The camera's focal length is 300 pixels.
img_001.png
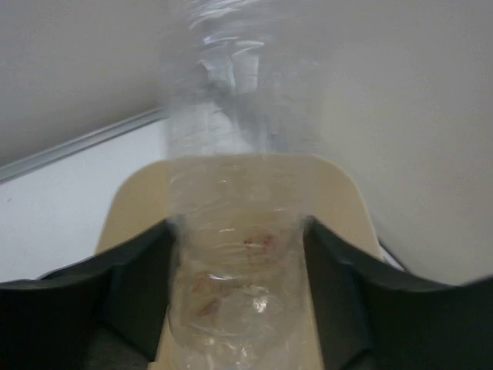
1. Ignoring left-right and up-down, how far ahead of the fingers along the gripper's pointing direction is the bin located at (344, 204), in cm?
7.2 cm
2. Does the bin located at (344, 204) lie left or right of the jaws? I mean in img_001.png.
right
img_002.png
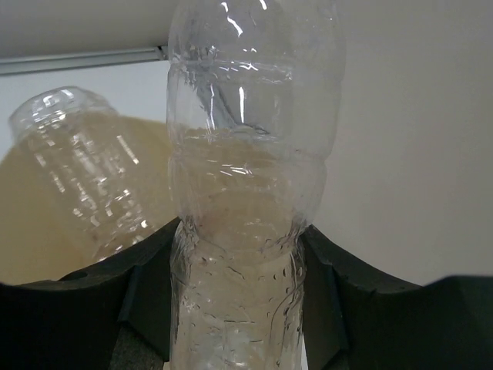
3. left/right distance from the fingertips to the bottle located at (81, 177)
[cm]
left by 9.7 cm
